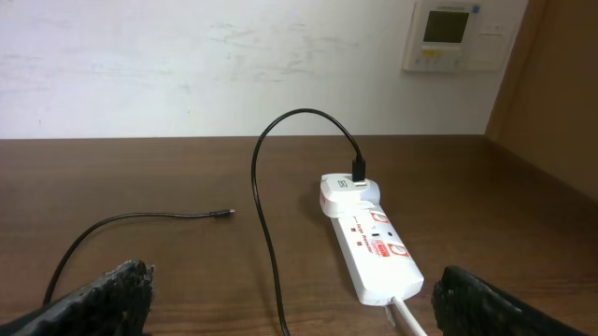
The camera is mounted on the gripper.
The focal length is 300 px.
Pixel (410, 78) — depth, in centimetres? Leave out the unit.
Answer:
61.6
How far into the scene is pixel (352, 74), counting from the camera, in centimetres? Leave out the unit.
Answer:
59.4
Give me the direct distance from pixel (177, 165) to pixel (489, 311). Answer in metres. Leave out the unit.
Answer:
0.498
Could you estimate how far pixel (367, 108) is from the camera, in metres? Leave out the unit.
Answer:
0.632
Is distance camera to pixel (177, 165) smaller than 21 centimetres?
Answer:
No
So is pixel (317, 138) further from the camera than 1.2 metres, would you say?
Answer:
No
